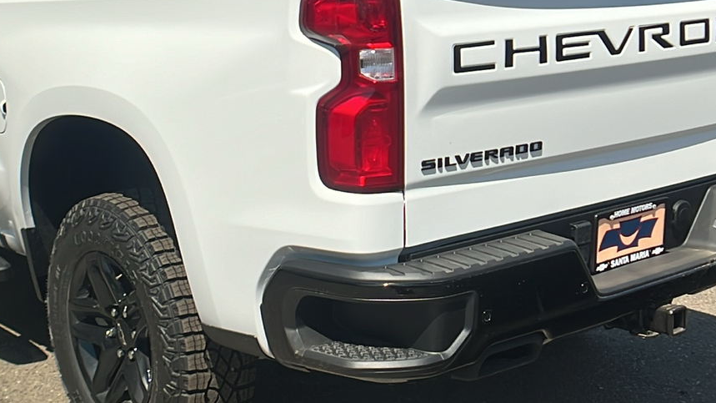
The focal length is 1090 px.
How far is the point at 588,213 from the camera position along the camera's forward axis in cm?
313

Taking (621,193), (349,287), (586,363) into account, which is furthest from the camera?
(586,363)

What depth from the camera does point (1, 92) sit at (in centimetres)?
366

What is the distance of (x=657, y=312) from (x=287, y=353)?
47.5 inches

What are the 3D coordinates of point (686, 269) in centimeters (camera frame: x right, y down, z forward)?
(95, 19, 328)

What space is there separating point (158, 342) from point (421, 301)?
2.89 feet

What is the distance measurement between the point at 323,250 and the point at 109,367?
1083 millimetres

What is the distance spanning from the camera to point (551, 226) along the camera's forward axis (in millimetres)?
3034

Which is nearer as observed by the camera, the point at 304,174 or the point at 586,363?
the point at 304,174

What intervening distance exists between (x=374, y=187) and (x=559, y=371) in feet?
6.24

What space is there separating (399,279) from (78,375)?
1.44 metres

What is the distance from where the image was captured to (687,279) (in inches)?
130

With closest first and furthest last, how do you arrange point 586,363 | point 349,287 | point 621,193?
point 349,287
point 621,193
point 586,363

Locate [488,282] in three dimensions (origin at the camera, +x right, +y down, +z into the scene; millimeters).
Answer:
(316, 197, 2718)

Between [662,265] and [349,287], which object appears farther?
[662,265]

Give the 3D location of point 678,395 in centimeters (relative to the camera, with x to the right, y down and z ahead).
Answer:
(114, 69, 405)

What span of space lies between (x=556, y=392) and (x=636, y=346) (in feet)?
2.11

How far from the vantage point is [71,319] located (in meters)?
3.53

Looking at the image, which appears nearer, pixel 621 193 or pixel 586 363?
pixel 621 193

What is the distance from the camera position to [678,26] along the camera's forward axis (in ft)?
10.7

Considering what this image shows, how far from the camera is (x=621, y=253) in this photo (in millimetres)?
3231

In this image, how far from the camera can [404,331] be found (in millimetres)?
2671

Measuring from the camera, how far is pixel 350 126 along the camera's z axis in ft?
8.52
